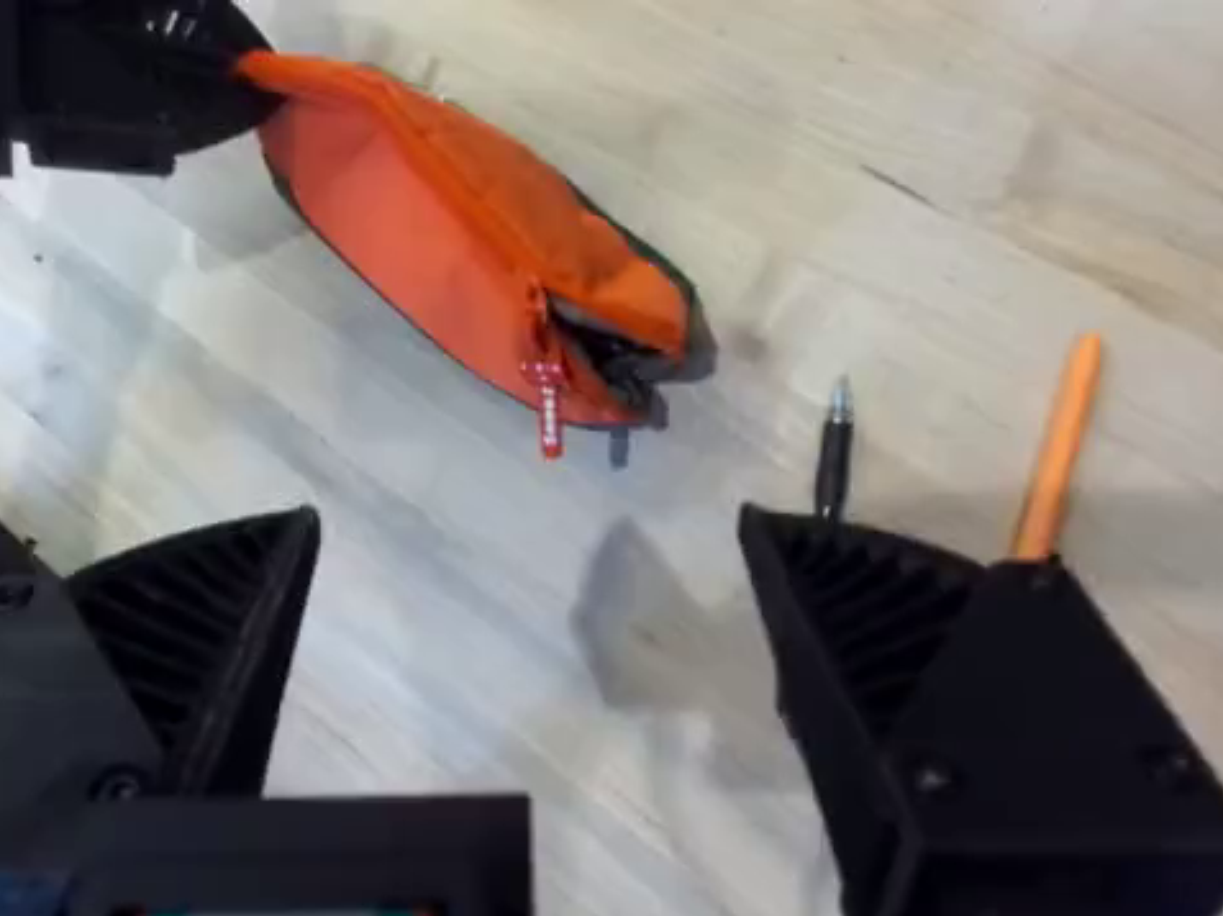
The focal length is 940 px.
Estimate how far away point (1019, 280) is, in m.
0.358
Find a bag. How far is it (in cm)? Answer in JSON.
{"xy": [537, 291], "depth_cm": 32.6}
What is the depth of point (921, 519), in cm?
36.5
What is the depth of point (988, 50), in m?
0.366
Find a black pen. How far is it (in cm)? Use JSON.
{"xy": [831, 475], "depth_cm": 36.8}
